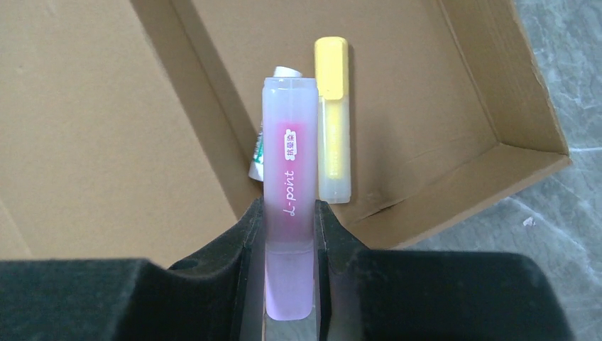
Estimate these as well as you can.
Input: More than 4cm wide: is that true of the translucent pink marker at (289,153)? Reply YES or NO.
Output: NO
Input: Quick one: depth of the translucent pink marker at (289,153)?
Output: 128mm
